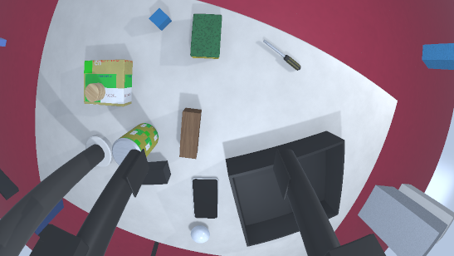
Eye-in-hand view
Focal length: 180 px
Query: how much further does the gripper need to advance to be level with the block seen at column 160, row 19
Result: ~11.8 inches
Query: how much further does the gripper need to advance to be level with the can seen at column 135, row 140
Result: ~6.8 inches
Query: how much further does the gripper need to advance to be level with the box seen at column 111, row 81
Result: ~10.0 inches
Query: how much further does the gripper need to advance to be level with the block seen at column 158, row 173
Result: ~8.4 inches
Query: how much further does the gripper need to advance to be level with the cylinder seen at column 95, row 92
Result: ~8.5 inches
Query: how much further does the gripper need to advance to be level with the screwdriver
Result: ~12.5 inches
Query: Sideways distance, fingertips to the can seen at column 135, row 140?
Result: 6.0 inches to the left
Query: Give the lateral move that would center the gripper on the box seen at column 111, row 81.
Result: 9.3 inches to the left
